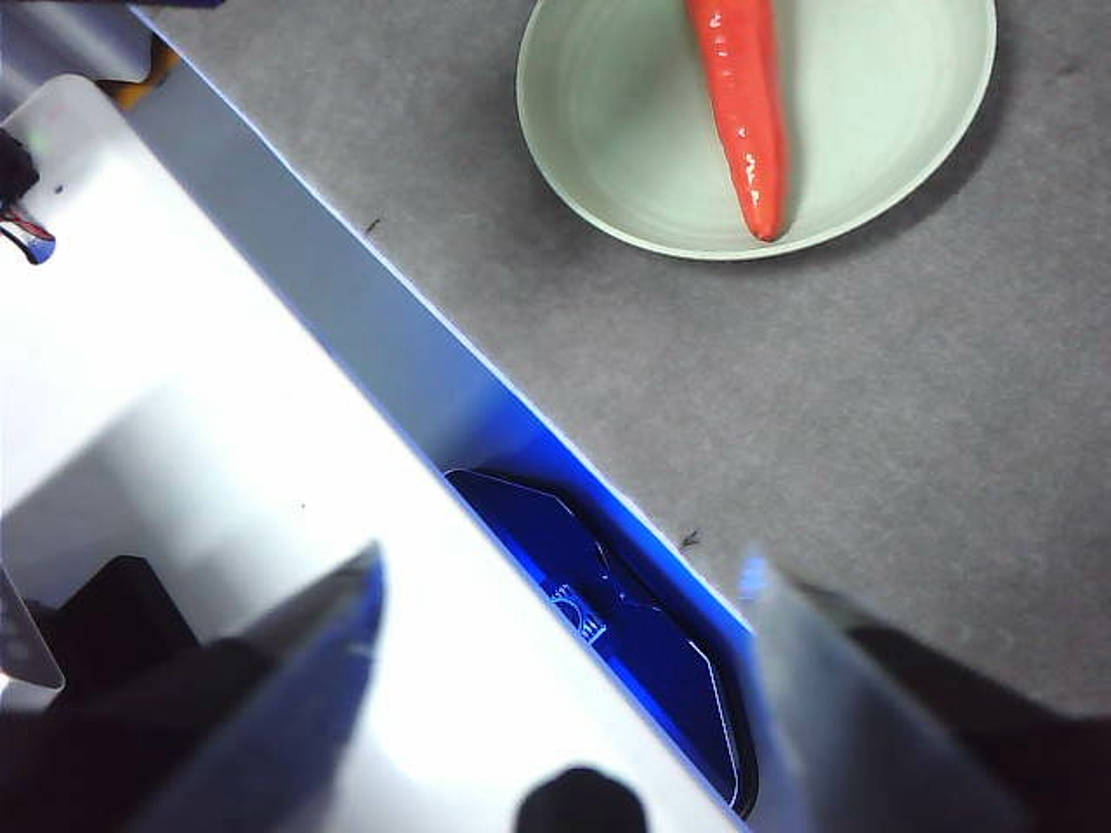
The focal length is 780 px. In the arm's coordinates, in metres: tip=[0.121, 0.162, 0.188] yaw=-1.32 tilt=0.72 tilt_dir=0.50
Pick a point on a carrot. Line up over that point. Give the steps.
Carrot: at (735, 30)
Where the gripper would land: (664, 626)
Gap right in the image ~ 0.041 m
Gap up in the image ~ 0.238 m
Image right, in the arm's axes = (cos(yaw), sin(yaw)) = (cos(-1.32), sin(-1.32)) = (0.248, -0.969)
Image up, in the arm's axes = (-sin(yaw), cos(yaw)) = (0.969, 0.248)
Move = gap right * image right + gap up * image up = 0.041 * (0.248, -0.969) + 0.238 * (0.969, 0.248) = (0.241, 0.019) m
New position = tip + move = (0.121, 0.162) + (0.241, 0.019) = (0.362, 0.181) m
Distance to move = sqrt(0.241**2 + 0.019**2) = 0.242 m
Already lined up (within 0.02 m)? 0.242 >= 0.02, so no
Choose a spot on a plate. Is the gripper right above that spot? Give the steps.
Plate: at (886, 77)
Where the gripper would land: (664, 626)
Gap right in the image ~ 0.104 m
Gap up in the image ~ 0.226 m
Image right, in the arm's axes = (cos(yaw), sin(yaw)) = (cos(-1.32), sin(-1.32)) = (0.248, -0.969)
Image up, in the arm's axes = (-sin(yaw), cos(yaw)) = (0.969, 0.248)
Move = gap right * image right + gap up * image up = 0.104 * (0.248, -0.969) + 0.226 * (0.969, 0.248) = (0.245, -0.045) m
New position = tip + move = (0.121, 0.162) + (0.245, -0.045) = (0.366, 0.117) m
Distance to move = sqrt(0.245**2 + (-0.045)**2) = 0.249 m
Lined up (within 0.02 m)? 0.249 >= 0.02, so no
